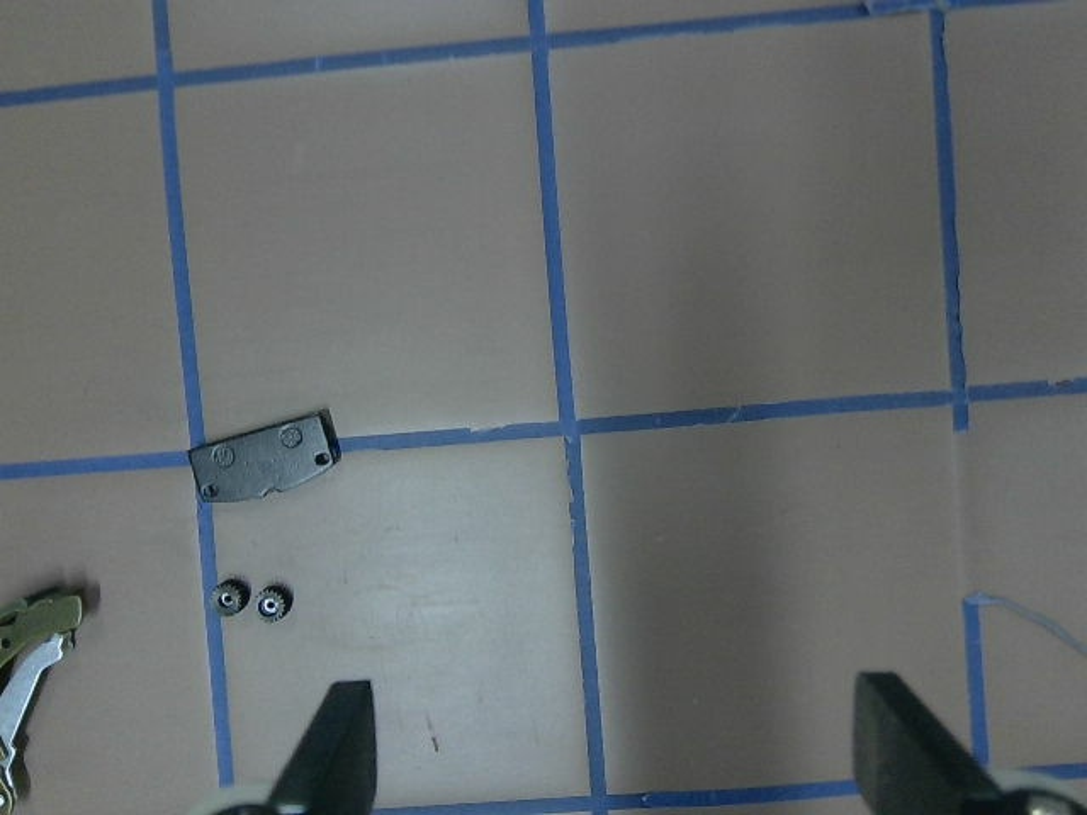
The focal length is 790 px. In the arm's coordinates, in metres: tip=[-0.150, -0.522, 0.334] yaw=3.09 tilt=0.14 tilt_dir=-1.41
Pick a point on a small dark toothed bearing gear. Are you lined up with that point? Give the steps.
Small dark toothed bearing gear: pixel (274, 601)
Spot straight below the gripper: (589, 515)
Gap right in the image: about -0.202 m
Gap up in the image: about -0.051 m
Image right, in the arm's axes = (cos(yaw), sin(yaw)) = (cos(3.09), sin(3.09)) = (-0.999, 0.052)
Image up, in the arm's axes = (-sin(yaw), cos(yaw)) = (-0.052, -0.999)
Move = gap right * image right + gap up * image up = -0.202 * (-0.999, 0.052) + (-0.051) * (-0.052, -0.999) = (0.204, 0.040) m
Target = tip + move = (-0.150, -0.522) + (0.204, 0.040) = (0.054, -0.482) m
Length of the move = sqrt(0.204^2 + 0.040^2) = 0.208 m
Lined up (within 0.02 m)? 0.208 >= 0.02, so no
